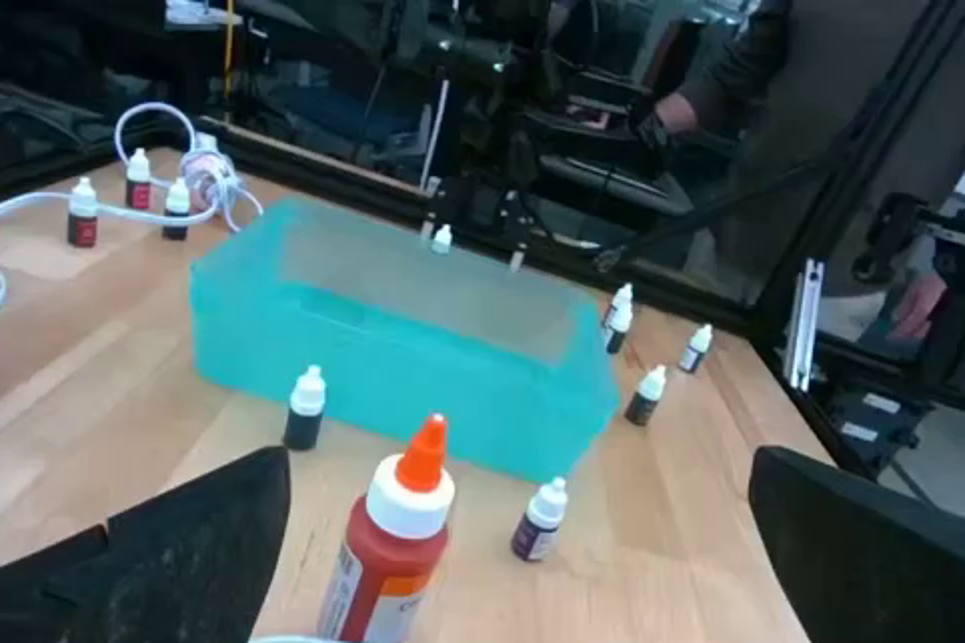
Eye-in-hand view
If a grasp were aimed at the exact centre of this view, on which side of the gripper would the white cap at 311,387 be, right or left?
Left.
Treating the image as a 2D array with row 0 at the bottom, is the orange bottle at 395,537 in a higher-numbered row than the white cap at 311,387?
No.
